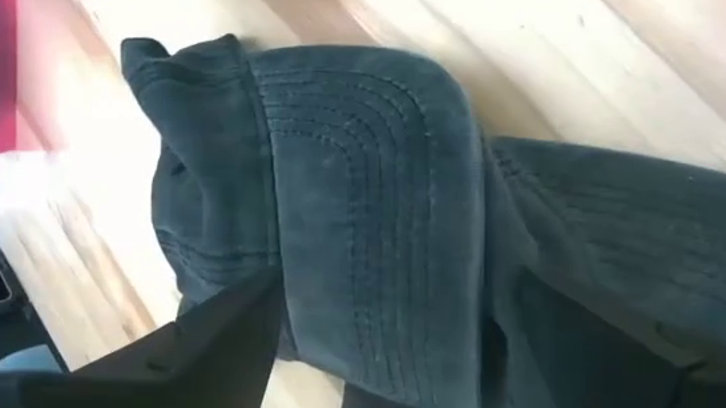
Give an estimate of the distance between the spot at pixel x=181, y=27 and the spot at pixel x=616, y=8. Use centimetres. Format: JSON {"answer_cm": 22.1}
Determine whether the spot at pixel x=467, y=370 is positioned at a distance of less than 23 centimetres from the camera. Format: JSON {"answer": true}
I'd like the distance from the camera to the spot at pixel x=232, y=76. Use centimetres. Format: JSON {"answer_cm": 16.5}
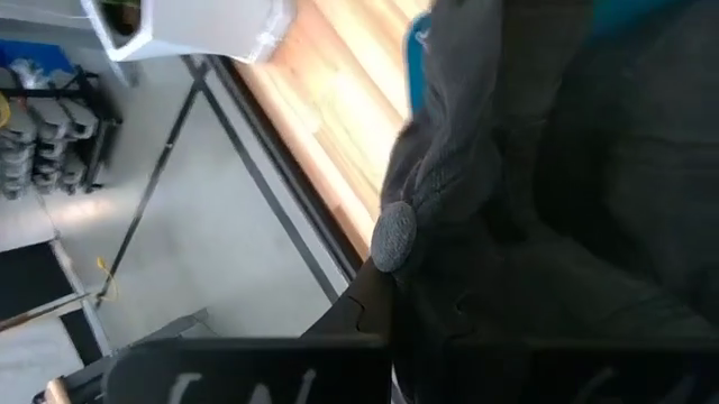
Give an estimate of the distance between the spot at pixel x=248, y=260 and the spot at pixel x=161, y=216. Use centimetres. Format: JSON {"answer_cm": 103.7}
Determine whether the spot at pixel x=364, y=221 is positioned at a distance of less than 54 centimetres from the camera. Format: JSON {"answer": true}
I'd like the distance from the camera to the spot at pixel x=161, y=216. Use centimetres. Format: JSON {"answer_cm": 268.0}
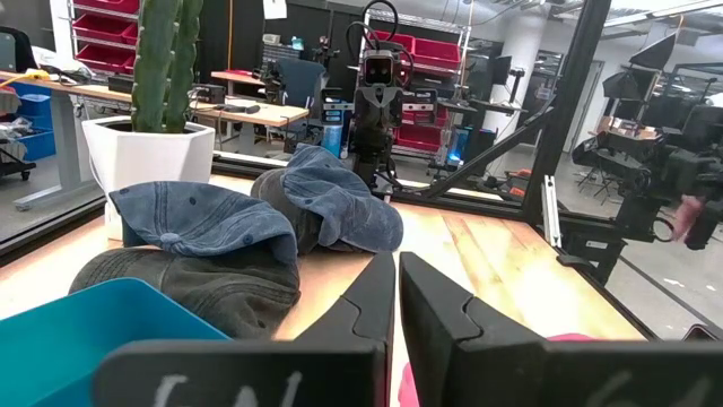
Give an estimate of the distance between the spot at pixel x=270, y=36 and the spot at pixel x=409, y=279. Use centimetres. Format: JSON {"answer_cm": 524.5}
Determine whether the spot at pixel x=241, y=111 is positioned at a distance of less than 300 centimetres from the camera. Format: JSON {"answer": true}
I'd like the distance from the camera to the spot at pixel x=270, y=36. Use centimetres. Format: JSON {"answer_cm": 468.6}
